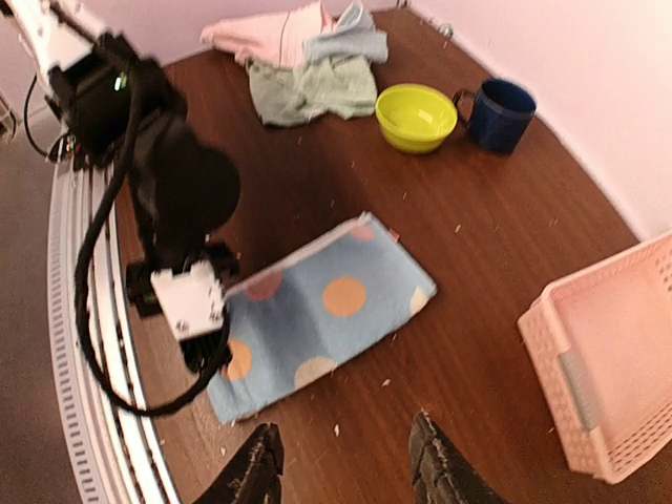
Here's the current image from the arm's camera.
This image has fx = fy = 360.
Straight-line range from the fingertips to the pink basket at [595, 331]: 0.412 metres.
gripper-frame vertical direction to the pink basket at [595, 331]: Down.
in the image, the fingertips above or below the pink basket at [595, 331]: Below.
